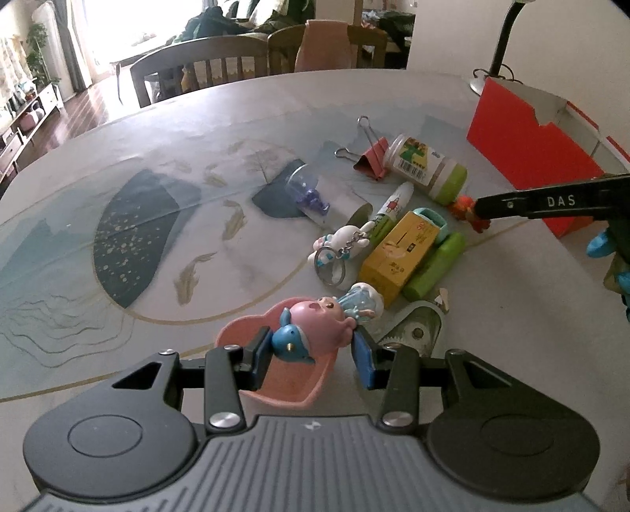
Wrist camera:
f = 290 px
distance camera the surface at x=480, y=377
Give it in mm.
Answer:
77 mm
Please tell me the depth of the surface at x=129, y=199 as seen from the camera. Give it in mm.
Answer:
268 mm
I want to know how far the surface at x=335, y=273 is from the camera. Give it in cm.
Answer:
20.4 cm
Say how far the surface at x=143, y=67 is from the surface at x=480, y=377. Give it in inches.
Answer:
38.9 in
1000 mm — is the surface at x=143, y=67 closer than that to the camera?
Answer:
yep
